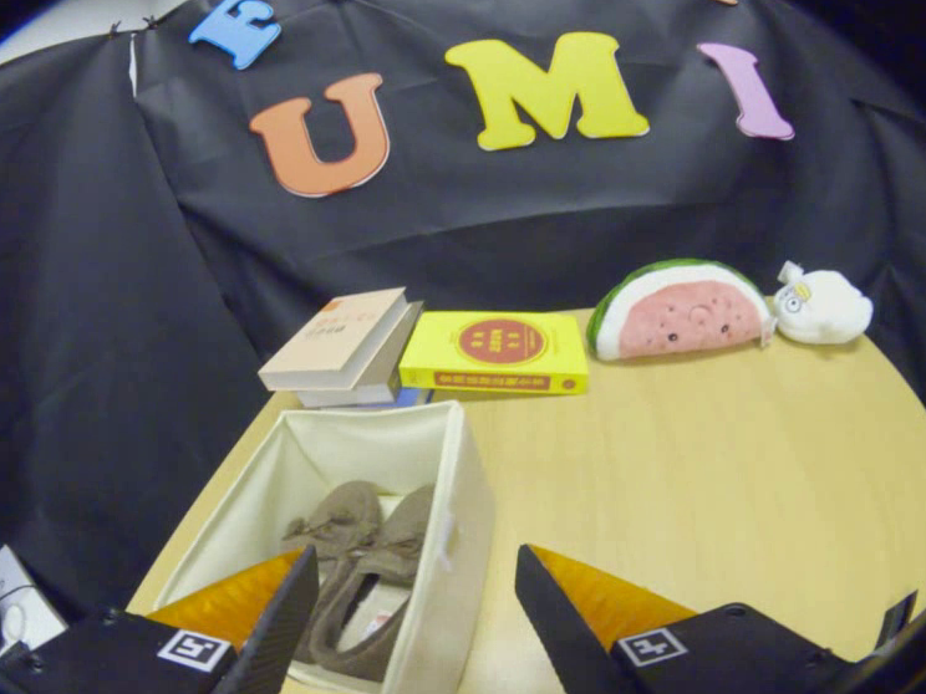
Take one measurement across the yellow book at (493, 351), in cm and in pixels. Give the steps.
Physical span ≈ 26.7 cm
Endpoints: (406, 349), (587, 354)
Span in the image = √((587 − 406)² + (354 − 349)²) = 181 px
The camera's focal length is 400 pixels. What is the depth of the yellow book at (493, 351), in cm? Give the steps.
Distance from the camera = focal length × physical span / span in the image = 400 × 26.7 / 181 = 59.0 cm
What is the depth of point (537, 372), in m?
0.532
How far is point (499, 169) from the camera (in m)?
0.694
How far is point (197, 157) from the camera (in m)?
0.751
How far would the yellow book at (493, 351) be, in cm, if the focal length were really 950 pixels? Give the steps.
Distance from the camera = focal length × physical span / span in the image = 950 × 26.7 / 181 = 140.1 cm
